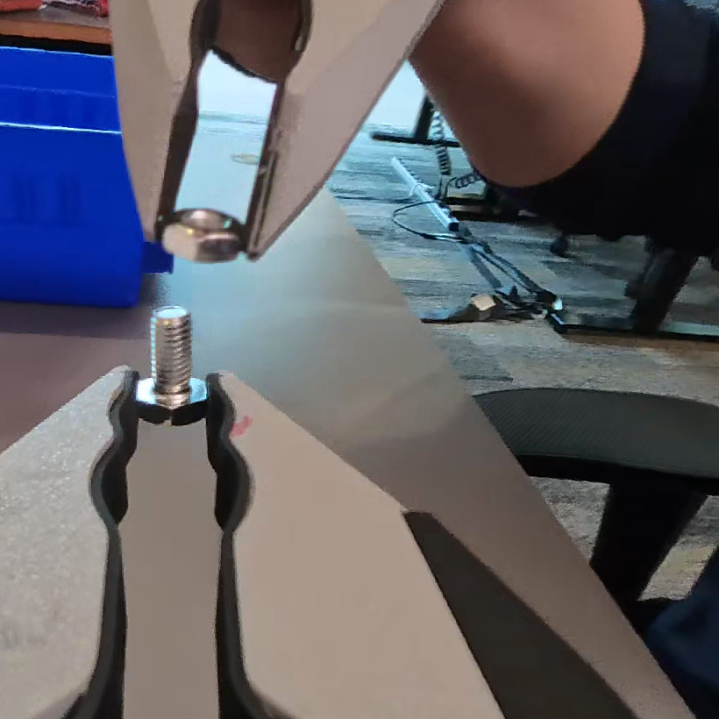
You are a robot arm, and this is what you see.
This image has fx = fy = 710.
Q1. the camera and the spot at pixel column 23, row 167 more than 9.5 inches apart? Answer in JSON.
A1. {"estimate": true}

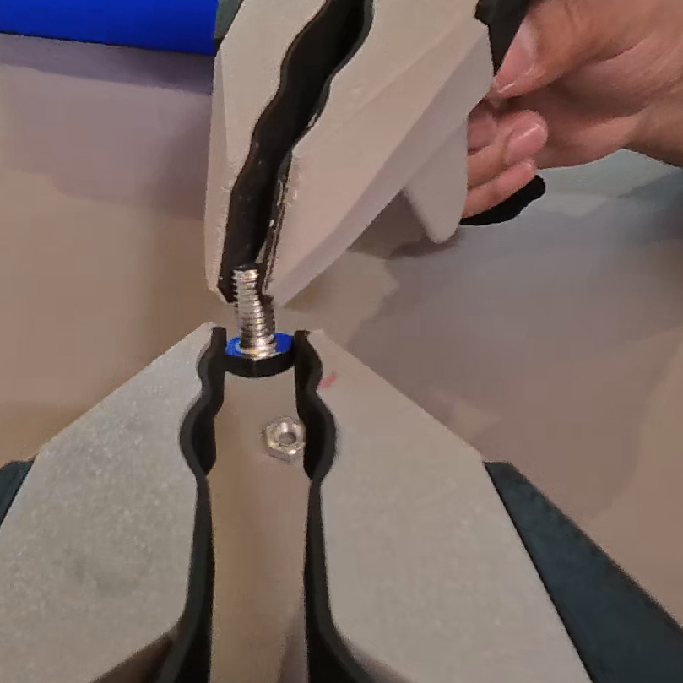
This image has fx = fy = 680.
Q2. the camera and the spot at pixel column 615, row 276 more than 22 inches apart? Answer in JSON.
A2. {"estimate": false}

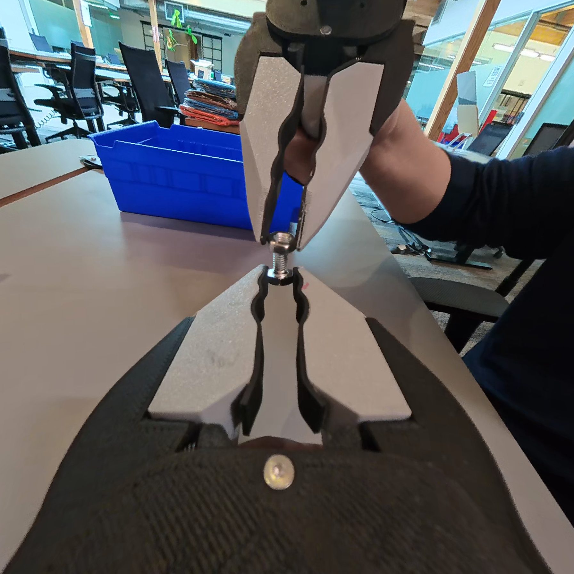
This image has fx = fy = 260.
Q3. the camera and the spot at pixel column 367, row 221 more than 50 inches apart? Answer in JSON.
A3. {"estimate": false}

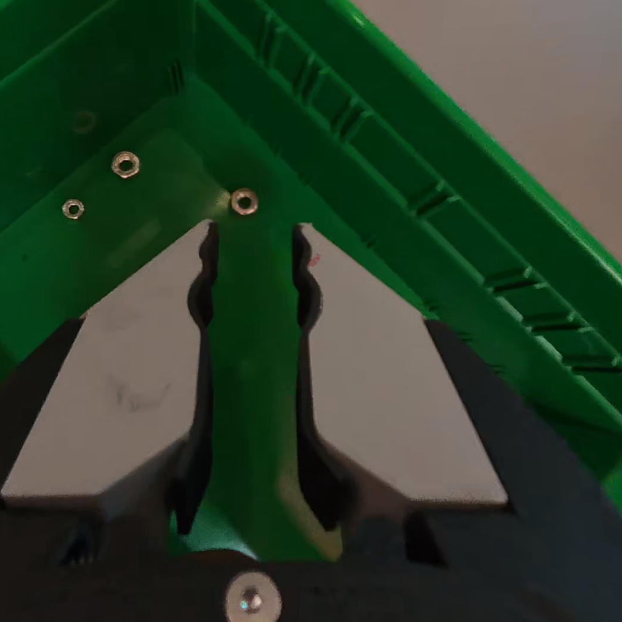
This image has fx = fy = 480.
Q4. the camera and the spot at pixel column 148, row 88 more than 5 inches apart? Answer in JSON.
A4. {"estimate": true}

